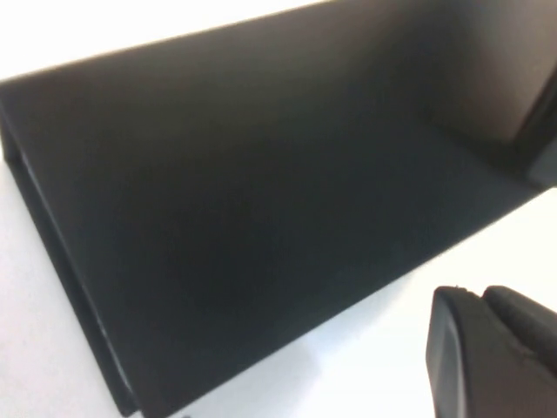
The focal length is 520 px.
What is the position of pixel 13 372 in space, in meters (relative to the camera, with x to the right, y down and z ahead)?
(-0.057, 0.034, 0.116)

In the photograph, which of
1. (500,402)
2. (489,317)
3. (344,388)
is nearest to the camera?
(500,402)

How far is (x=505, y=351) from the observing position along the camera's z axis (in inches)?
3.01

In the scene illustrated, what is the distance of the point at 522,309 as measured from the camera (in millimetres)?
95

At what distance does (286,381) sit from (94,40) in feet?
0.346

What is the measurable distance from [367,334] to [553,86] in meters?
0.076

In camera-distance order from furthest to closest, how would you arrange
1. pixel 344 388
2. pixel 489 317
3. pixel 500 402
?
1. pixel 344 388
2. pixel 489 317
3. pixel 500 402

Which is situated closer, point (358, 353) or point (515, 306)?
point (515, 306)

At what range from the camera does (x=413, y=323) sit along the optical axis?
0.150m

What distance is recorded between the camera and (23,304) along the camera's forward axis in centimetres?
12.0

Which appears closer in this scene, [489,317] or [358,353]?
[489,317]

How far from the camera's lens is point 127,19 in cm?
15.1

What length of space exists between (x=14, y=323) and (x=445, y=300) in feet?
0.308

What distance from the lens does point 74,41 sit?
144 mm

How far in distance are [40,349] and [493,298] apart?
97mm

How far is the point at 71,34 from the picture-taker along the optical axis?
0.473 ft

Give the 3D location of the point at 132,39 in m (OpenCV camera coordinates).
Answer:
(-0.040, -0.050, 0.150)

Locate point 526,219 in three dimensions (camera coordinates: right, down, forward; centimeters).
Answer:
(8.3, 0.1, 17.4)

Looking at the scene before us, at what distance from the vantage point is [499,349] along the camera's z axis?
0.077 metres

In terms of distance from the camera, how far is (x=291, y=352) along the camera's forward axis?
0.444ft

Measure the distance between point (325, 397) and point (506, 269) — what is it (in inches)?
2.86

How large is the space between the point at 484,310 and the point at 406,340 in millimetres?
56
